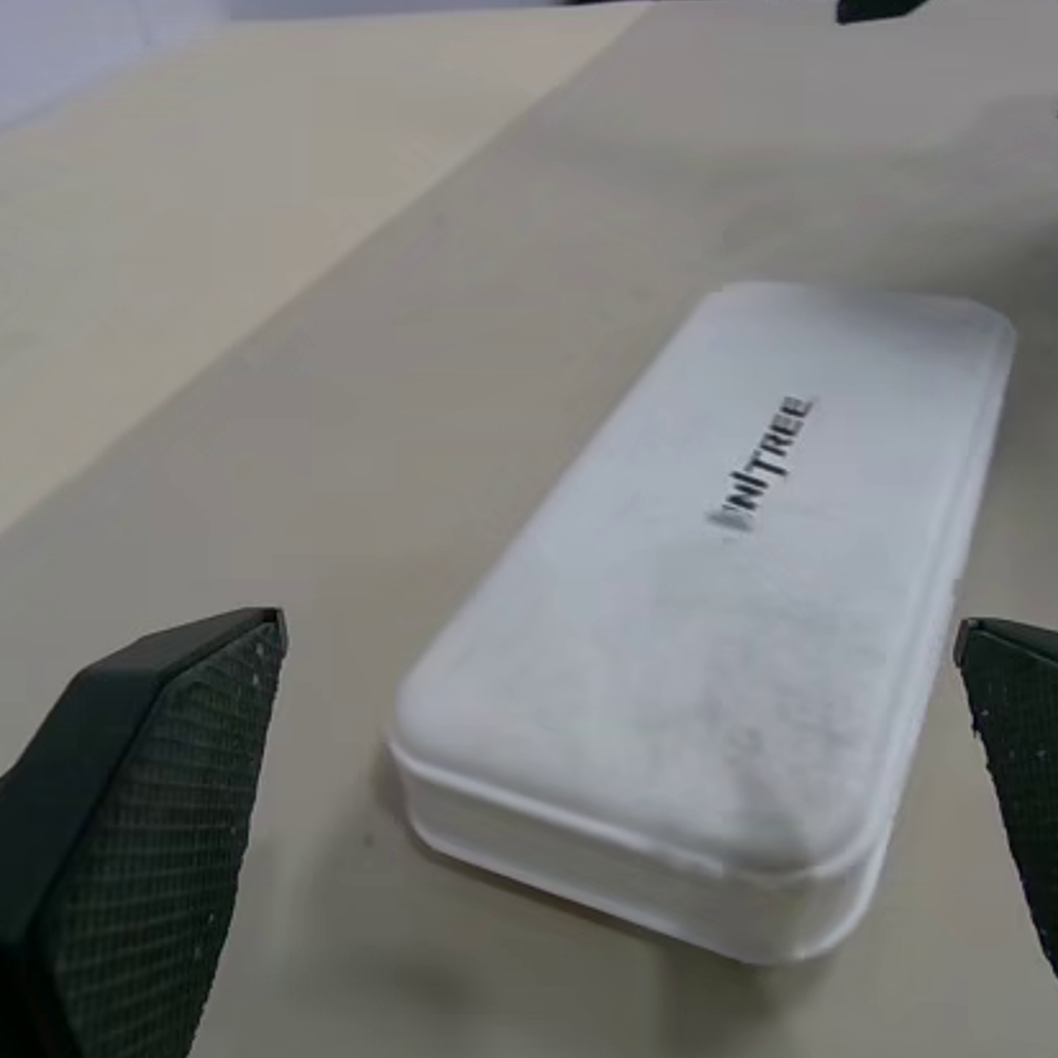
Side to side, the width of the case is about 81 millimeters.
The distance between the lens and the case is 163 millimeters.
